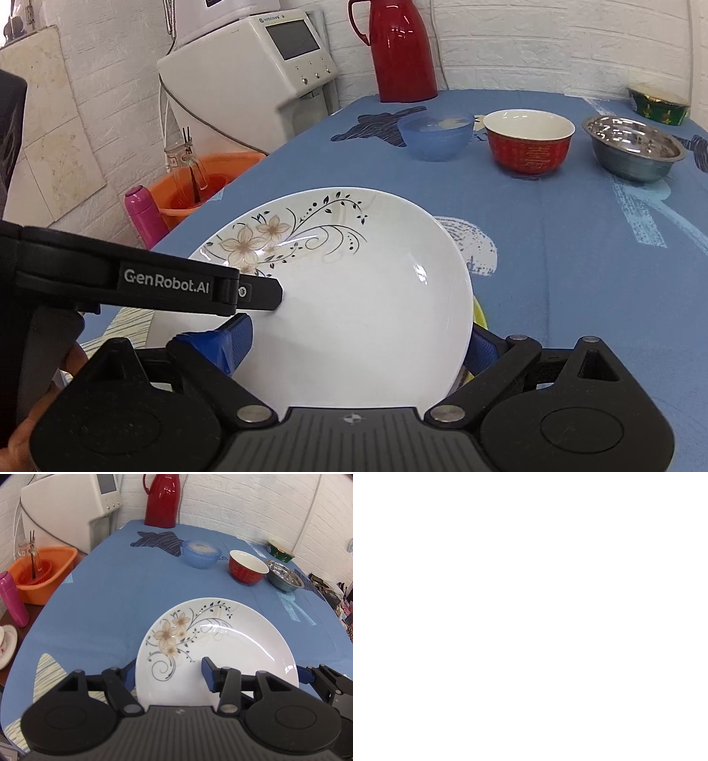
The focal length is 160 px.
the floral plate seen at 217,648 depth value (m):
0.180
the point at 228,646 camera range (m):
0.183
the point at 256,649 z distance from camera (m):
0.183
depth at the point at 319,571 (m):
0.827
the point at 193,650 depth estimate (m):
0.173
camera-to-point at 85,550 distance (m):
0.548
distance from camera to the point at 78,636 (m):
0.204
